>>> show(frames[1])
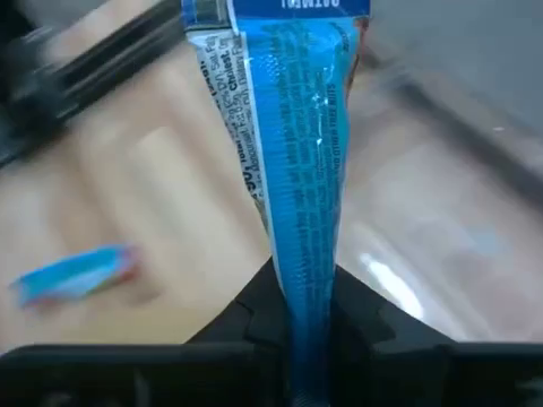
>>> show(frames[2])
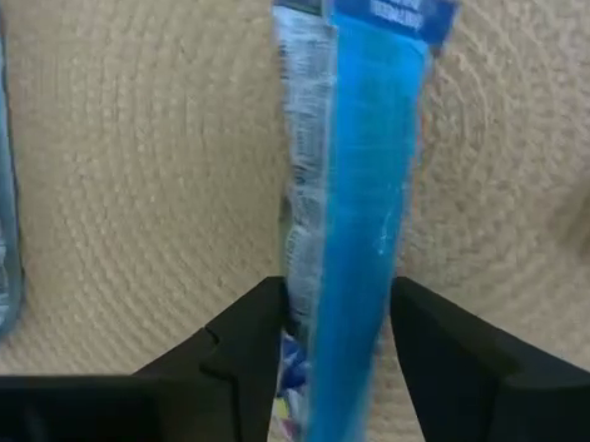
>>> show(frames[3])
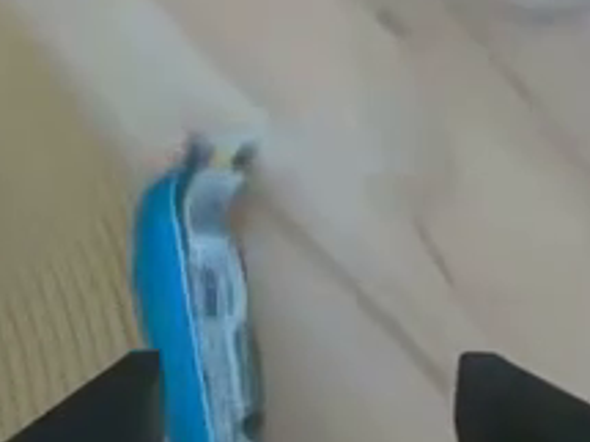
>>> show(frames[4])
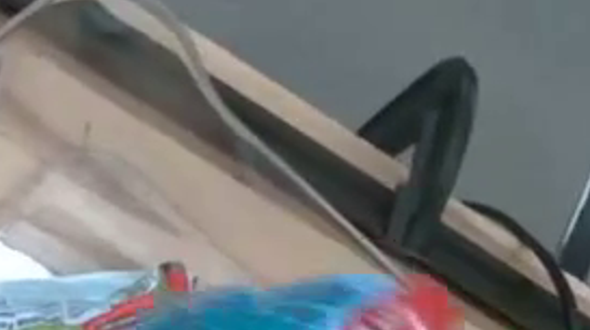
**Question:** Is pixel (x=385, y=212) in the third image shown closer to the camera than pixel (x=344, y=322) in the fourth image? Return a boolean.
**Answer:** False

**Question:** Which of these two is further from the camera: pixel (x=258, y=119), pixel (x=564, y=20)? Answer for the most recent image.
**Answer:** pixel (x=564, y=20)

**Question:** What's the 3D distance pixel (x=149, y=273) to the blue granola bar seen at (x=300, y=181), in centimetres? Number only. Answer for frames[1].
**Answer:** 33.9

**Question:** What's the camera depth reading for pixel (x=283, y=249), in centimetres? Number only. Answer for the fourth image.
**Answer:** 32.5

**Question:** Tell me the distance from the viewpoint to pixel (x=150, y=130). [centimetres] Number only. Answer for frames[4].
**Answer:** 32.1

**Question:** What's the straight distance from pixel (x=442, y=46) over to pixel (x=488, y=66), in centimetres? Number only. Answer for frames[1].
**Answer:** 5.2

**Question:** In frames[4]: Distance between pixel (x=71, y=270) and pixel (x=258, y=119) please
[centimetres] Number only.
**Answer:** 11.0

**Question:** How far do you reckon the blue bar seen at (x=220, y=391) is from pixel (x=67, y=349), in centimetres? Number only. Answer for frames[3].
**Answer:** 5.1

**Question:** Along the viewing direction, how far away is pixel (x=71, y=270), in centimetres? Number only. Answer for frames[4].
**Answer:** 28.9

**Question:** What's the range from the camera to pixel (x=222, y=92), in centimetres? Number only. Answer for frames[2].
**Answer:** 11.4

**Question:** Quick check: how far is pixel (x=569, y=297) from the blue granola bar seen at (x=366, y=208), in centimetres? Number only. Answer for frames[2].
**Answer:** 6.3

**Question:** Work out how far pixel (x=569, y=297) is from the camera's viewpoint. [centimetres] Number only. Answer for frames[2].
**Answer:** 10.6

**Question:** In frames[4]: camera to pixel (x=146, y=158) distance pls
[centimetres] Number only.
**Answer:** 31.6

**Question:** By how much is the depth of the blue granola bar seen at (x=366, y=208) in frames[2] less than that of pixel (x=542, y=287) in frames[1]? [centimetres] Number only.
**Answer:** 21.5

